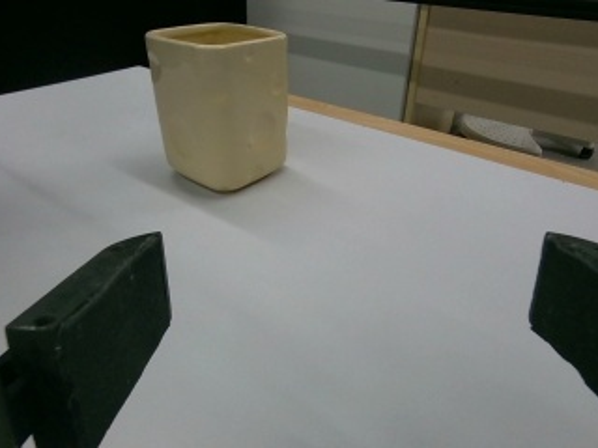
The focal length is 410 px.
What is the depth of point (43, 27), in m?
0.863
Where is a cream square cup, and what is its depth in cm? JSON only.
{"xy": [215, 60], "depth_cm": 25.5}
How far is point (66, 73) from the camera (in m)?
0.932
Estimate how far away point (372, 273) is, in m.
0.244
